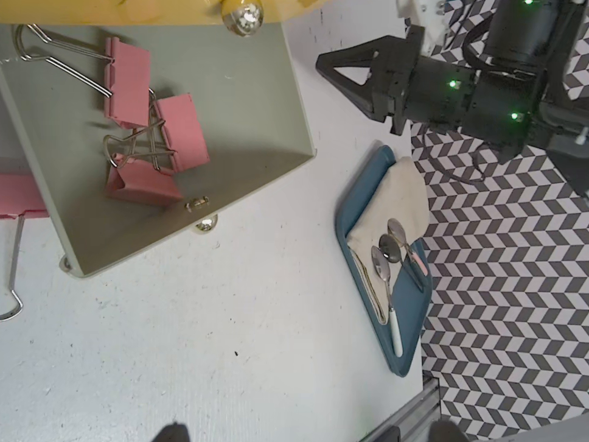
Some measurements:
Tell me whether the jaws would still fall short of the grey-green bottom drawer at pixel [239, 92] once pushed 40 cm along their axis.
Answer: no
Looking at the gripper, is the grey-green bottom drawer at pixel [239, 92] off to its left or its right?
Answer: left
